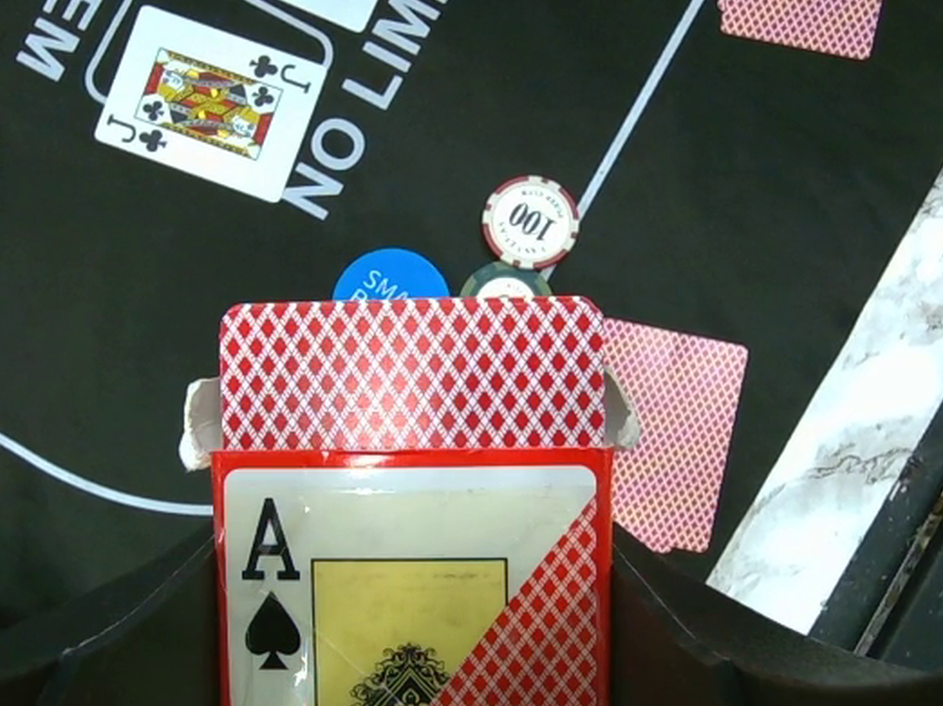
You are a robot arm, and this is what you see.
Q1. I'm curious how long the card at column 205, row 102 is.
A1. 9 centimetres

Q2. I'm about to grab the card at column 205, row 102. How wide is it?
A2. 6 centimetres

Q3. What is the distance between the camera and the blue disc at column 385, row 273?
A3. 30 centimetres

